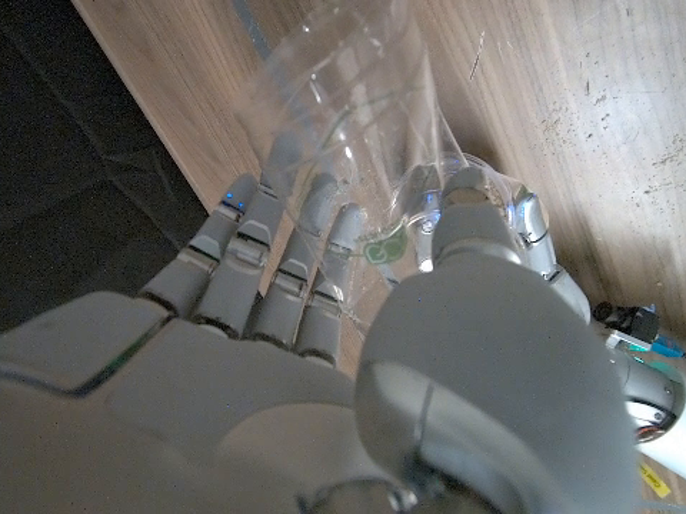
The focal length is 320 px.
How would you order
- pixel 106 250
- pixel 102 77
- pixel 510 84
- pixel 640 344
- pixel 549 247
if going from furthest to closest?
pixel 102 77
pixel 106 250
pixel 510 84
pixel 640 344
pixel 549 247

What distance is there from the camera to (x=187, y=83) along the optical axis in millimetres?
456

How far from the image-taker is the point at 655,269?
14.84 inches

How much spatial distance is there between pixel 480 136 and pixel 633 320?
0.207 m

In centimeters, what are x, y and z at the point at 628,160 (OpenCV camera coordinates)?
(26.4, -8.3, 33.8)

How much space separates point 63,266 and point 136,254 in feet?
0.308

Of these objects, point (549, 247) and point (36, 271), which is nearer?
point (549, 247)

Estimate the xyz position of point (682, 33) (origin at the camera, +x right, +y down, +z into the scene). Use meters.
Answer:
(0.260, -0.160, 0.289)

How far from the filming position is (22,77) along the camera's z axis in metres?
0.399

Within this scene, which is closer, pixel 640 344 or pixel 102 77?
pixel 640 344

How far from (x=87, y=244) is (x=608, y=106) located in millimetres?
609

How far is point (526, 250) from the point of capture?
9.98 inches

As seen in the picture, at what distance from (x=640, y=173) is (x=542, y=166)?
7.8cm

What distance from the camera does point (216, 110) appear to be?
0.462 m

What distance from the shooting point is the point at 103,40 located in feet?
1.540

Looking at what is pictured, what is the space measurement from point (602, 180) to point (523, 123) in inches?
3.64

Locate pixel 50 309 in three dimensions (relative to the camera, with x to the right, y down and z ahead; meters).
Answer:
(-0.365, 0.060, 0.351)

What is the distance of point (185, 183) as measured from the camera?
55.5 cm

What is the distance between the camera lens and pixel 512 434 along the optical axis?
0.045 meters

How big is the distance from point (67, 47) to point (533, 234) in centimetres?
67.2

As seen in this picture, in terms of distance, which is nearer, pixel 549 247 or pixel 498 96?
pixel 549 247

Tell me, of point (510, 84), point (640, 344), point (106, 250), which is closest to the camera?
point (640, 344)

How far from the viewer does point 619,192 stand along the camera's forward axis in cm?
35.2
